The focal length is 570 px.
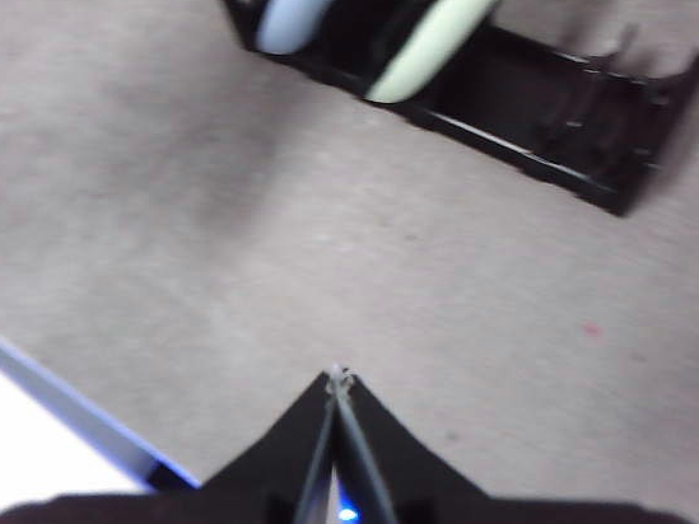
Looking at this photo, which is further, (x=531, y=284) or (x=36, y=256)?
(x=36, y=256)

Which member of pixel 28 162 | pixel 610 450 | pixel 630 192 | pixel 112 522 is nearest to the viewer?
pixel 112 522

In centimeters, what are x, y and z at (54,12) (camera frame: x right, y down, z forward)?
(-32.9, -27.9, 64.4)

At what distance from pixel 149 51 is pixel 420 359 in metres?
0.43

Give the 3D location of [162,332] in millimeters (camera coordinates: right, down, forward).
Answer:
(-160, 60, 487)

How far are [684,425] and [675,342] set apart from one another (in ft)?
0.20

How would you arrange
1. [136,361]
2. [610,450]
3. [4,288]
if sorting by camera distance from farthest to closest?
[4,288], [136,361], [610,450]

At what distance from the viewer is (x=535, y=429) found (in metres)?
0.42

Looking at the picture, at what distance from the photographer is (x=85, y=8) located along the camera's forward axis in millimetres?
639

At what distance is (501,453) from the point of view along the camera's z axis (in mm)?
417

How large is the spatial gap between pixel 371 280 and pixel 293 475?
1.300 ft

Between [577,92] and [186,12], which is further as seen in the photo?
[186,12]

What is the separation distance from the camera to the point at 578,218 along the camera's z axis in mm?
473

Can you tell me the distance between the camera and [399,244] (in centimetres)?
48.7

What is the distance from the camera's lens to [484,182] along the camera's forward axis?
49.7 centimetres

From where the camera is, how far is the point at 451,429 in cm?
42.7

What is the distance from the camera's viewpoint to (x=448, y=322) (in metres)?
0.46

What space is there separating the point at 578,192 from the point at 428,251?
131 mm

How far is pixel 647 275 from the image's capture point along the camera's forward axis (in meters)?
0.45

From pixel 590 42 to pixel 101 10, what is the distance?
1.662 feet

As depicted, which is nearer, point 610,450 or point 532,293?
point 610,450

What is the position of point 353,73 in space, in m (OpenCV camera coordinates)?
(0.003, -0.175, 0.536)

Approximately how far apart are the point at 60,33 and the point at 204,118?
0.22m
